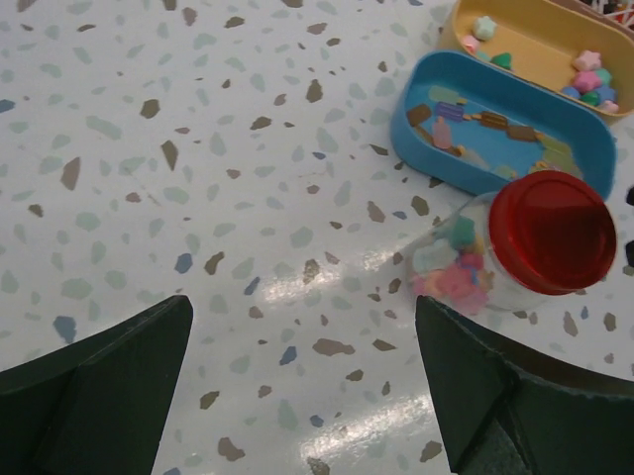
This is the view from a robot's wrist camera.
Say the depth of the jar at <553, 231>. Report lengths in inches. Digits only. 7.5
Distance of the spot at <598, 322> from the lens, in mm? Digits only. 327
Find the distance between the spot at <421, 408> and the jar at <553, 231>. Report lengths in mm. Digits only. 167
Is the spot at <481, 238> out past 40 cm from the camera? No.
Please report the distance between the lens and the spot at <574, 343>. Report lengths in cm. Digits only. 31.8
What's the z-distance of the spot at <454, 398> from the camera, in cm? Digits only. 10.6
